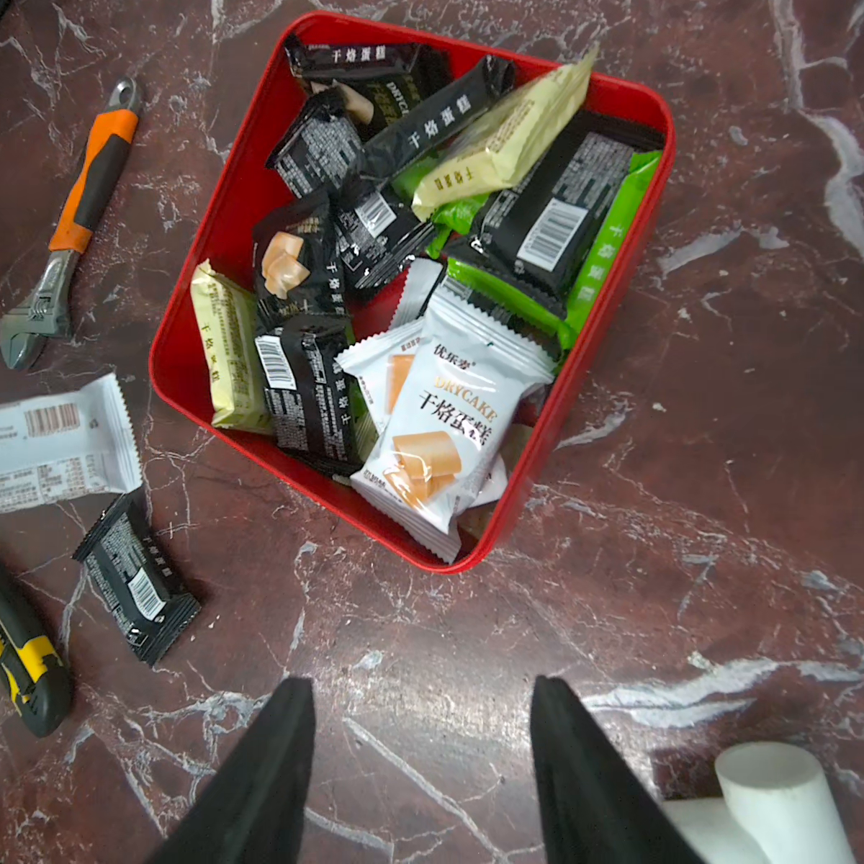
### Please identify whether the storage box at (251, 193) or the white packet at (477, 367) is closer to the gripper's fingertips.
the white packet

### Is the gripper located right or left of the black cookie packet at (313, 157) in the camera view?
right

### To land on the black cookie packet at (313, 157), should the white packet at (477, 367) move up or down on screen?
up

